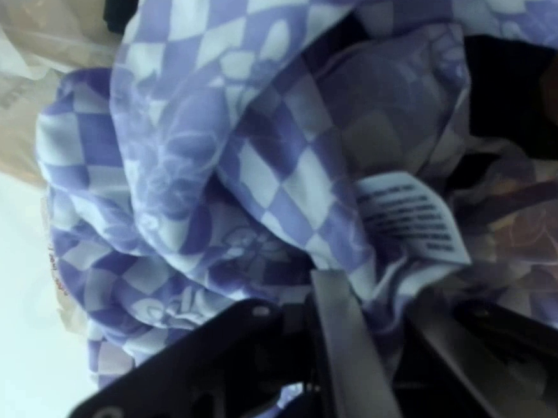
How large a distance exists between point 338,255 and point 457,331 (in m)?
0.03

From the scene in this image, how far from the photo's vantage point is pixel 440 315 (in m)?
0.12

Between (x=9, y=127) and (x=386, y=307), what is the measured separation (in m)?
0.18

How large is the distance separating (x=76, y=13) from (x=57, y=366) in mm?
261

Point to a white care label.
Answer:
(412, 217)

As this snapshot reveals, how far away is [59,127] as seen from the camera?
0.15m

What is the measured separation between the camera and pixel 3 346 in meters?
0.33

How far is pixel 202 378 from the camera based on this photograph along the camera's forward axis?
92 mm

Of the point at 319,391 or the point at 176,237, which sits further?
the point at 176,237

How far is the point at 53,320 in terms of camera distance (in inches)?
12.31

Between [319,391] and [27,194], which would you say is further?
[27,194]

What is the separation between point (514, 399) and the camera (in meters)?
0.08

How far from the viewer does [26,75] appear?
0.18 metres

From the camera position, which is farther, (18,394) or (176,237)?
(18,394)

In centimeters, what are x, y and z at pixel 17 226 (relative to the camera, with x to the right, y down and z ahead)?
(-16.7, 1.1, 28.9)

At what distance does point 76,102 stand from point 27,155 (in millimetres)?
83

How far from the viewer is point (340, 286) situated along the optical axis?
0.401ft

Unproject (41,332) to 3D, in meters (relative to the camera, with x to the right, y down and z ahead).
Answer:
(-0.168, 0.088, 0.320)
